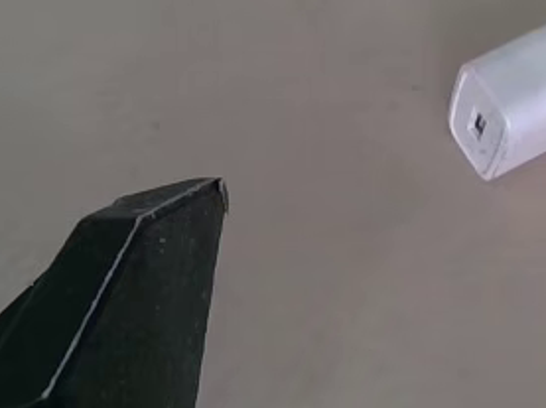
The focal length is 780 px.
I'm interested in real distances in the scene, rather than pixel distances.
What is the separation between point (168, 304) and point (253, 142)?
0.433ft

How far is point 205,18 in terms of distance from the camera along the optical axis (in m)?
0.229

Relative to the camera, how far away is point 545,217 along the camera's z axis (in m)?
0.201

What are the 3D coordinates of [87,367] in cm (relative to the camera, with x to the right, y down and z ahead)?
(-1.4, 1.3, 6.7)

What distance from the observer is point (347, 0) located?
0.232m

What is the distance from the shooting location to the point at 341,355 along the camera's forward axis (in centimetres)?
18.6

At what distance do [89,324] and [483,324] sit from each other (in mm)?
139

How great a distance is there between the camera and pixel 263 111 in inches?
8.56

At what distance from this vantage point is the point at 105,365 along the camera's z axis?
0.228 ft

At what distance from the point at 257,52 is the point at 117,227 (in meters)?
0.154

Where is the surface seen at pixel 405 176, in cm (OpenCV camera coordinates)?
(3.6, -0.8, 20.9)

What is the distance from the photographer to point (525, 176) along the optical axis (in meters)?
0.207

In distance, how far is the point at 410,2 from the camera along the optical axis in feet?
0.758

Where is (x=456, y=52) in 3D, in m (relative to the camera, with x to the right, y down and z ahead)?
(0.054, -0.045, 0.223)

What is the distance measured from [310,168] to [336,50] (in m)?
0.039

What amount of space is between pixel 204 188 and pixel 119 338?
2.9cm

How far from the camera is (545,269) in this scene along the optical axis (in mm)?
195
